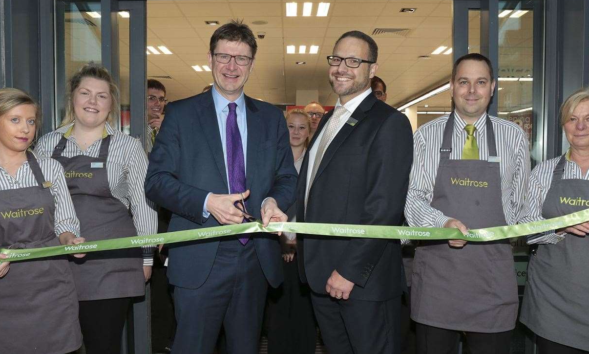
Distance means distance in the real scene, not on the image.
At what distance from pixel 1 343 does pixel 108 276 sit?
559 millimetres

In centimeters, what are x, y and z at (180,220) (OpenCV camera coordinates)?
(-53, 20, 242)

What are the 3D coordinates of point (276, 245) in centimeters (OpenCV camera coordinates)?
(-9, 33, 251)

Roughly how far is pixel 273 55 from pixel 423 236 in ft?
33.0

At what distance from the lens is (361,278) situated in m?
2.30

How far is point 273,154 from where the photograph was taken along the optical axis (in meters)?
2.51

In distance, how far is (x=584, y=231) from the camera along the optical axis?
7.63 ft

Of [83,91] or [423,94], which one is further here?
[423,94]

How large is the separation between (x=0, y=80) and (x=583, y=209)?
3126 millimetres

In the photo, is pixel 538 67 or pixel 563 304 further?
pixel 538 67

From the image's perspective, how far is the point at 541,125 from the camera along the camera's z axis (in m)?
3.19

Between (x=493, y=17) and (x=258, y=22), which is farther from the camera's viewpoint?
(x=258, y=22)

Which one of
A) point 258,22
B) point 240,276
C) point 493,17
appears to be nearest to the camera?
point 240,276

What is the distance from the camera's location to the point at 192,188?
7.45 ft

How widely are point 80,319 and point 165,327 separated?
172 cm

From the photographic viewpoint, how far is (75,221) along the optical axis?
101 inches

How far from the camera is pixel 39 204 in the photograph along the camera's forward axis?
2437 millimetres

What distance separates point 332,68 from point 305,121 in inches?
74.3

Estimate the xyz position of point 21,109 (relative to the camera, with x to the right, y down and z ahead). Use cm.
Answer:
(-126, -31, 243)

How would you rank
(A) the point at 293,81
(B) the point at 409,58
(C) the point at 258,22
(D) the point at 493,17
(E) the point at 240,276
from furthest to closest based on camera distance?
(A) the point at 293,81, (B) the point at 409,58, (C) the point at 258,22, (D) the point at 493,17, (E) the point at 240,276

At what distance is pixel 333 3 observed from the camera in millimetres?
7612

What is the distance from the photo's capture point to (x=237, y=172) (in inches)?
95.1

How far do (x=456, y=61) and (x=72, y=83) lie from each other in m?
2.06
